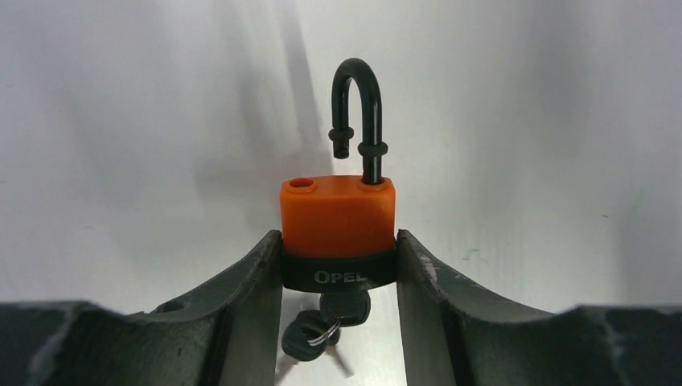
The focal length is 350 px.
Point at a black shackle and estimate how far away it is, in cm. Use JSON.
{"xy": [354, 70], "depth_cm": 11.5}
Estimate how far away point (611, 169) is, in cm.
22.4
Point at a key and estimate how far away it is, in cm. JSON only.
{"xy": [347, 305], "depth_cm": 13.5}
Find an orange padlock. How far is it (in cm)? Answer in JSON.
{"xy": [337, 208], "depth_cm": 11.9}
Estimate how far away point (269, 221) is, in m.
0.17
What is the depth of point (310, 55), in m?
0.16
